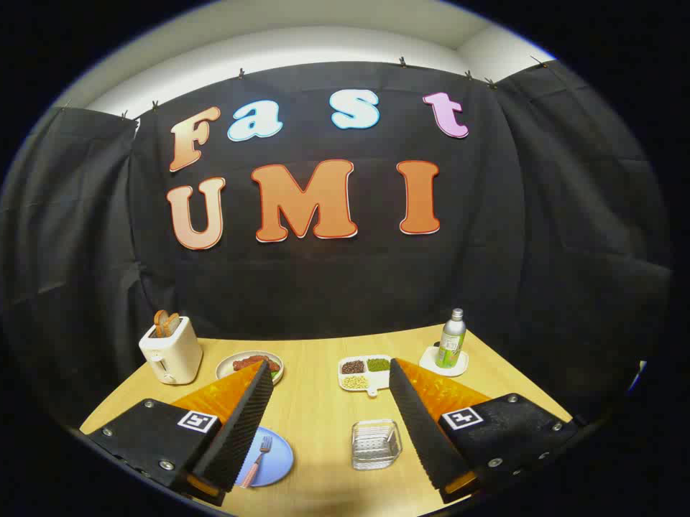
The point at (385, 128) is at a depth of 74.2 cm.
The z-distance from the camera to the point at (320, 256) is 81.2 cm.
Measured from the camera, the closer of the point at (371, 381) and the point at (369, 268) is the point at (371, 381).
